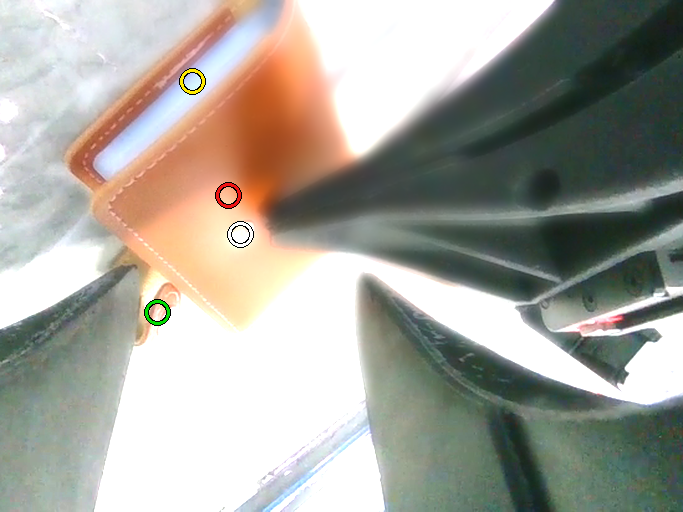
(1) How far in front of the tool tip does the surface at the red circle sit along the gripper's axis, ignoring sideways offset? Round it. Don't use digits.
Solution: Two centimetres.
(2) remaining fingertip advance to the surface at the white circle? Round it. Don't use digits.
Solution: Two centimetres.
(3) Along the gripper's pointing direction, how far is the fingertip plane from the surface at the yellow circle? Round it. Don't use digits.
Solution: Three centimetres.
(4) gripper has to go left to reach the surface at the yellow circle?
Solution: Yep.
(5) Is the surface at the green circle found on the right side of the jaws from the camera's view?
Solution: Nope.
